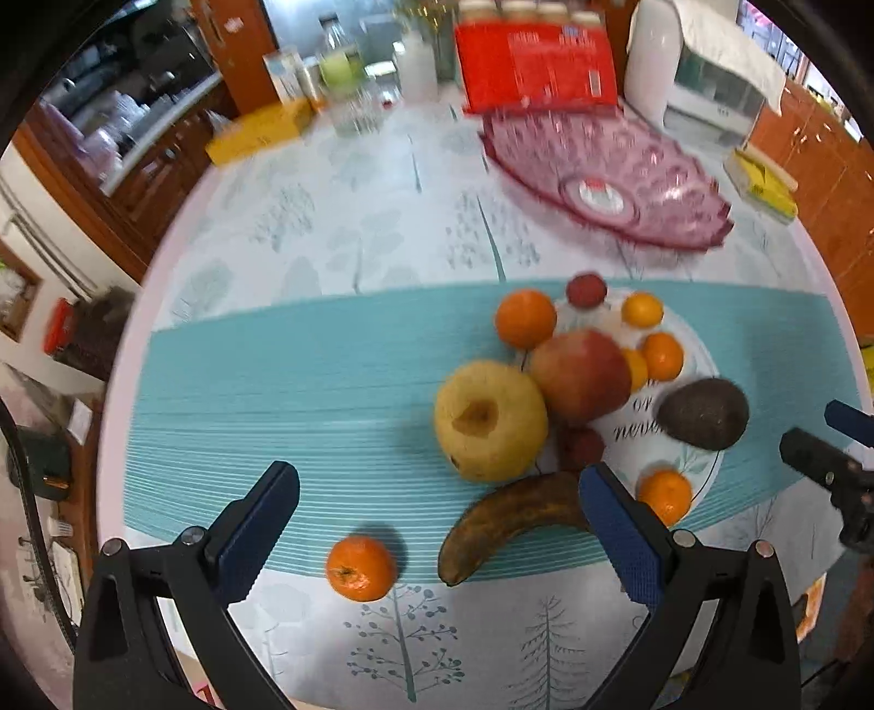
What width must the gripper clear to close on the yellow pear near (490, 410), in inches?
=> That'd be about 2.5 inches.
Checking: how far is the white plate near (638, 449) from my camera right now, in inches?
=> I'd estimate 8.4 inches.
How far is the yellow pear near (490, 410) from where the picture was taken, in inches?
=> Approximately 7.0 inches.
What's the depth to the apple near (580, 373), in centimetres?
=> It's about 18.0 centimetres away.
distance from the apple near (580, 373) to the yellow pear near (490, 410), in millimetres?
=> My estimate is 58 millimetres.
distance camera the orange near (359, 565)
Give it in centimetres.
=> It's 17.0 centimetres away.
